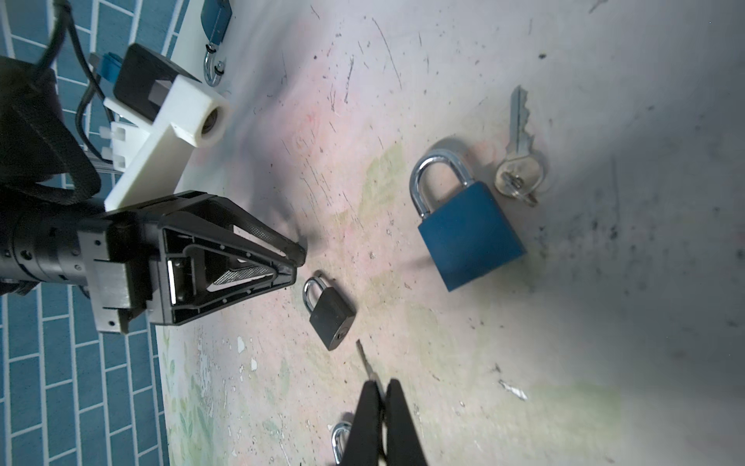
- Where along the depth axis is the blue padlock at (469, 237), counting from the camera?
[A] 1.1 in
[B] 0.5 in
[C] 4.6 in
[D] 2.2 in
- C
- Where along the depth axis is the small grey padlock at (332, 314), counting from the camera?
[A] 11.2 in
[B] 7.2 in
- B
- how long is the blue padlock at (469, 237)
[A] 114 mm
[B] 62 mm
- B
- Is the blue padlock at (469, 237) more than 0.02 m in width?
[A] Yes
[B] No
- A
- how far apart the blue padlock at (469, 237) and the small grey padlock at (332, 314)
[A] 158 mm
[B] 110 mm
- B
